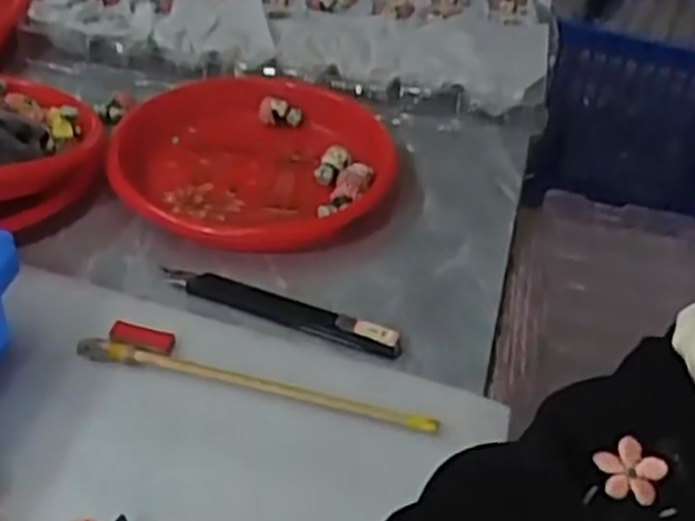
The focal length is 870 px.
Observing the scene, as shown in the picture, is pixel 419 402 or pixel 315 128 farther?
pixel 315 128

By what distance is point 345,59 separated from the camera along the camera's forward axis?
0.654 metres

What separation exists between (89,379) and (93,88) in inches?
12.01

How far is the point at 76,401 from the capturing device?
41.7cm

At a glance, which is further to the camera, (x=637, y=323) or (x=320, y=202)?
(x=637, y=323)

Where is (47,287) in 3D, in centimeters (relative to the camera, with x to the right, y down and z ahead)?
(-16.8, 1.5, 48.0)

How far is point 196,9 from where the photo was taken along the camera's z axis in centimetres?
69.5

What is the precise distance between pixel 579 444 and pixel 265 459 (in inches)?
5.76

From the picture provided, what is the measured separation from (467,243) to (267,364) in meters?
0.171

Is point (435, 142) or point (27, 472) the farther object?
point (435, 142)

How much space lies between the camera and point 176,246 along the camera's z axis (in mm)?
508

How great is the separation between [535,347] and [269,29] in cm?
40.1

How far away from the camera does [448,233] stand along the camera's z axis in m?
0.567

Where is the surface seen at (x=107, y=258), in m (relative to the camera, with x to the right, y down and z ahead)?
(-0.140, -0.001, 0.505)

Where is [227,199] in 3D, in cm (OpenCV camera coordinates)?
(-7.6, -3.9, 55.2)

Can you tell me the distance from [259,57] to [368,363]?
0.300 metres

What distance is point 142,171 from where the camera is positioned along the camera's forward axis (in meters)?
0.553

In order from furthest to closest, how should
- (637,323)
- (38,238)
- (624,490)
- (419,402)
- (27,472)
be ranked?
(637,323), (38,238), (419,402), (27,472), (624,490)

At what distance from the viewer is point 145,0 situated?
72.6 centimetres

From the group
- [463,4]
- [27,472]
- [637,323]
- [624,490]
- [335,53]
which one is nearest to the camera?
[624,490]

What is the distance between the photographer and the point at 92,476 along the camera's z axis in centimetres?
38.3

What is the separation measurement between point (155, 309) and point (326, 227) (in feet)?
0.372

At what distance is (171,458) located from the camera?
0.391 meters
